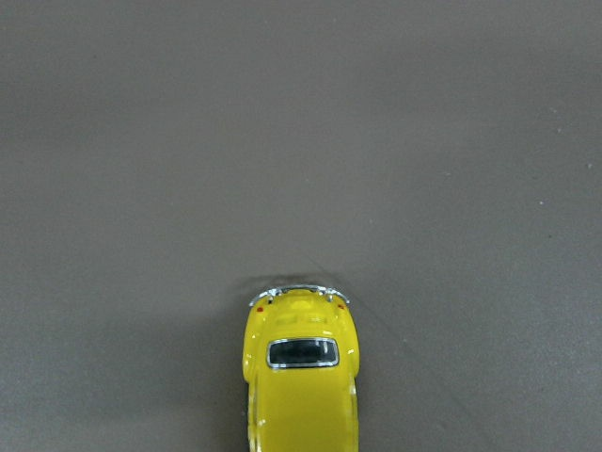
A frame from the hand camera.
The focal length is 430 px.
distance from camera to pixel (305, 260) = 7.8 inches.
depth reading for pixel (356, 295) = 7.8 inches.
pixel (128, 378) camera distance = 7.6 inches.
